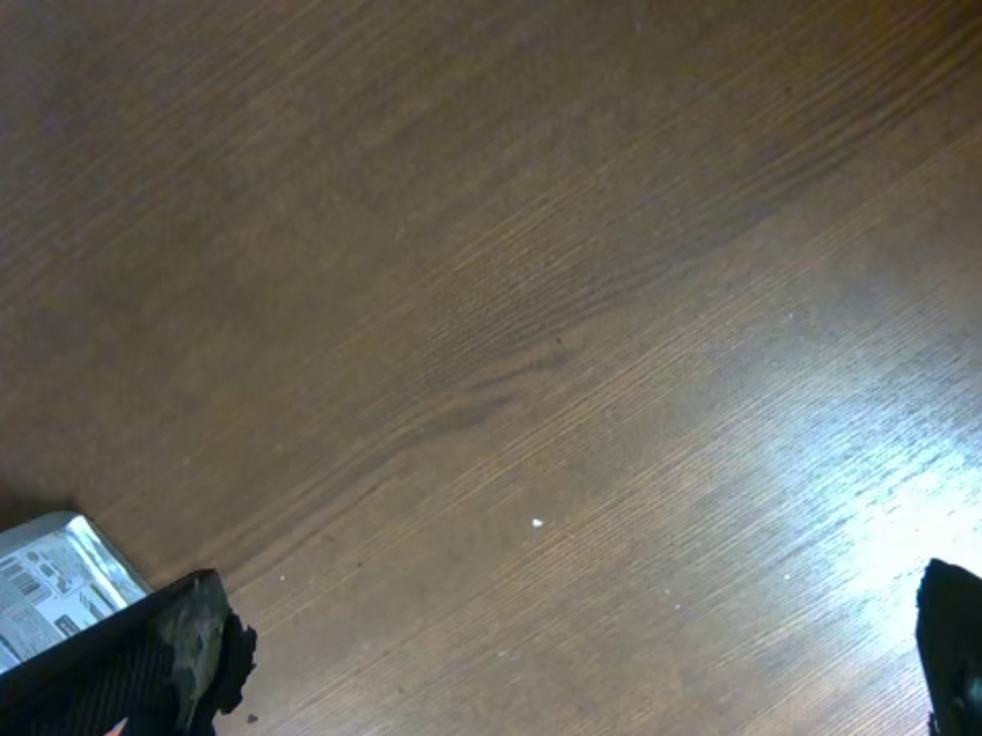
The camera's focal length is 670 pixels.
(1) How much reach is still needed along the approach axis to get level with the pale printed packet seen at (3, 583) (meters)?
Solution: 0.127
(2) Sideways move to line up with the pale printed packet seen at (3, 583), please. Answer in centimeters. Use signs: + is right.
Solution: -21.6
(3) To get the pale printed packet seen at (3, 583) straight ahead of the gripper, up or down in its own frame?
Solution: down
